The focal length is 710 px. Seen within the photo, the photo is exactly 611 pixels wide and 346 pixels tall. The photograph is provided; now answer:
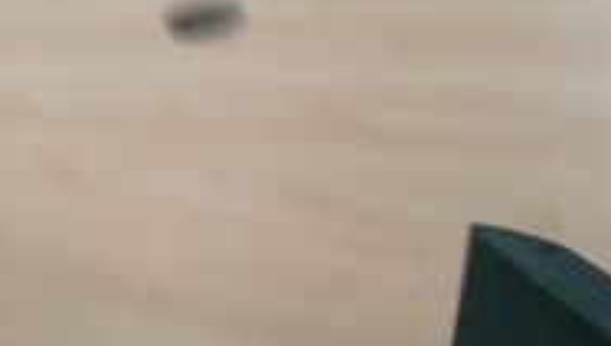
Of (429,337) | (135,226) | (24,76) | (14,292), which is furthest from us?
(24,76)

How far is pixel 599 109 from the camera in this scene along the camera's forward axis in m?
0.330

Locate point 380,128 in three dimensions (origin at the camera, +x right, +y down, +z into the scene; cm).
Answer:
(3.1, -1.9, 32.9)

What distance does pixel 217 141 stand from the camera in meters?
0.328

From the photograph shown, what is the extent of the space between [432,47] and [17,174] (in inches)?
8.48

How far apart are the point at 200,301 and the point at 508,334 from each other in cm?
17.4

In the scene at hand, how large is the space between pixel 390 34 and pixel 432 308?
0.622 feet

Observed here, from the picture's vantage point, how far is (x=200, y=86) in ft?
1.210

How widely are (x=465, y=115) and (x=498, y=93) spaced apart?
23 mm

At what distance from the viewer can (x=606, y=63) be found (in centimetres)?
35.7

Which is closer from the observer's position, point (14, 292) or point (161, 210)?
point (14, 292)

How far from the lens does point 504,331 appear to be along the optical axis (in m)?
0.092

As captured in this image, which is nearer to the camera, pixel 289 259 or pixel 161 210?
pixel 289 259

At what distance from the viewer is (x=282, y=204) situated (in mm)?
292

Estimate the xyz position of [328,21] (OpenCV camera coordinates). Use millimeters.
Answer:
(11, -84, 412)

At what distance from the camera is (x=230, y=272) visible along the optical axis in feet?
0.863

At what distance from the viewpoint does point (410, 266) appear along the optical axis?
0.860 feet

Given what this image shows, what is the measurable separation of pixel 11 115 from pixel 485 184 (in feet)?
0.771

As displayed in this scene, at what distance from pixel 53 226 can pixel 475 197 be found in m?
0.169

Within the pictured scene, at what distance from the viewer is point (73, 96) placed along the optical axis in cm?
37.0

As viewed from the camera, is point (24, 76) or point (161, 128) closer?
point (161, 128)

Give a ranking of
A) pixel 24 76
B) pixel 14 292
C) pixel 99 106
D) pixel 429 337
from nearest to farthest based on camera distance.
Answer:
pixel 429 337, pixel 14 292, pixel 99 106, pixel 24 76

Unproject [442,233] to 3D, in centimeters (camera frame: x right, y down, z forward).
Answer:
(4.9, 2.3, 27.5)
